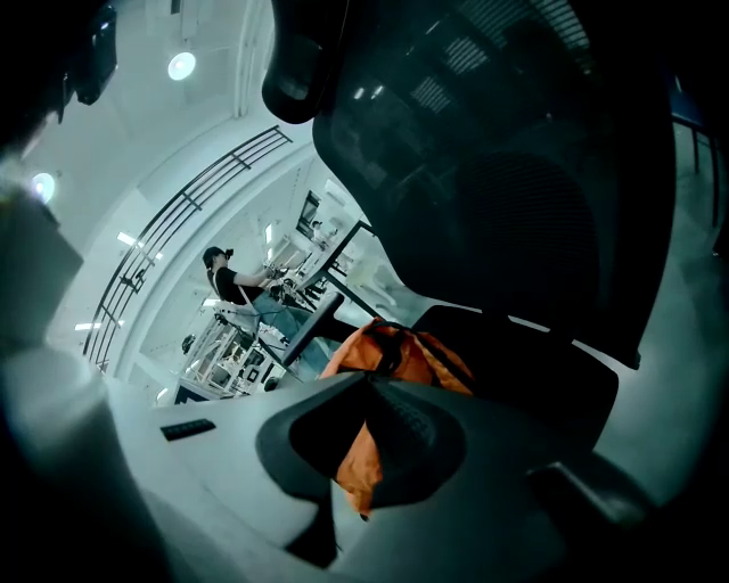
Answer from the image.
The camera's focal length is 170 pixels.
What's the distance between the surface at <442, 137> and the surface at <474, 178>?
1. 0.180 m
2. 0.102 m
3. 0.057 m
3. 0.057 m

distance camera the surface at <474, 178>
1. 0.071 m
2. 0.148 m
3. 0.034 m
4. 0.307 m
2. 0.148 m

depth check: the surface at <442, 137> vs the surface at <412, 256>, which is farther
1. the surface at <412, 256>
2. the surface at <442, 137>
1. the surface at <412, 256>

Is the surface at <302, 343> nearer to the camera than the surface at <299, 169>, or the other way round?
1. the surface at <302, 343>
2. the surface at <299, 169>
1. the surface at <302, 343>

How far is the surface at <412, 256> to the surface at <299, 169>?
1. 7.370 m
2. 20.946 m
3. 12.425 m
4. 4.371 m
4. 4.371 m

